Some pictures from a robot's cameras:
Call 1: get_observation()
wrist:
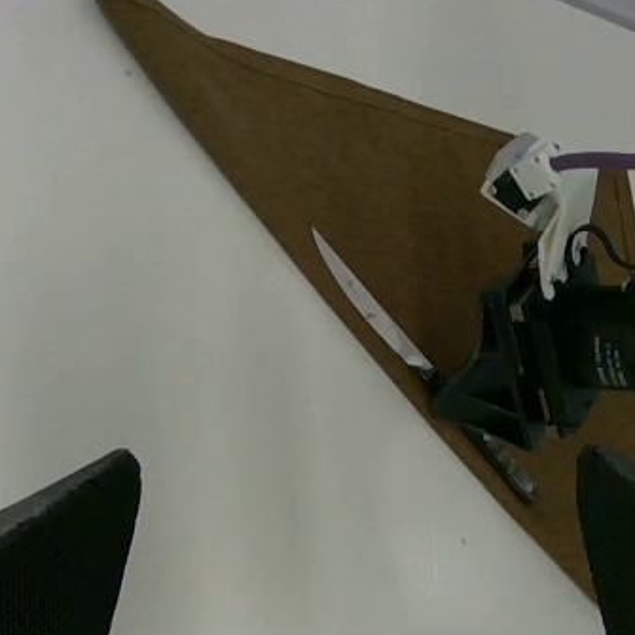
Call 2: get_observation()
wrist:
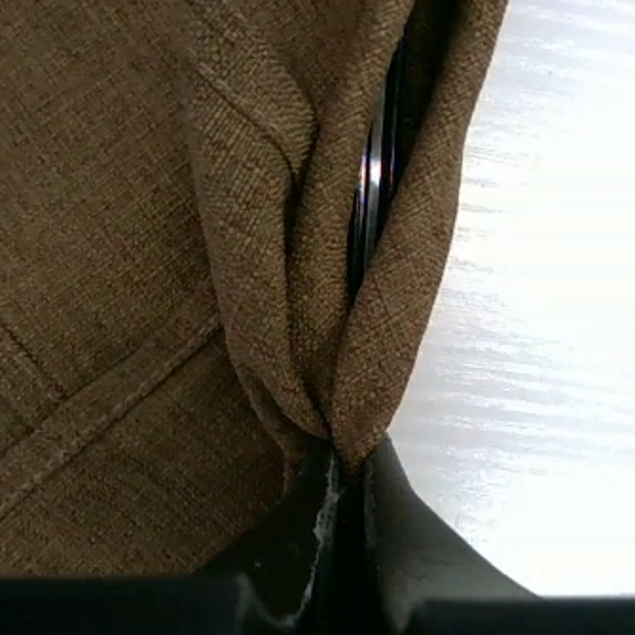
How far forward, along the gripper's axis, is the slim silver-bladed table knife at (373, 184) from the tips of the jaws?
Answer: 1.4 in
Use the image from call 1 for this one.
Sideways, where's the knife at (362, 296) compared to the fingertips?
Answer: right 0.2 in
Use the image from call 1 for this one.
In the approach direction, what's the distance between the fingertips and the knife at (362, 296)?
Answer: 10.1 in
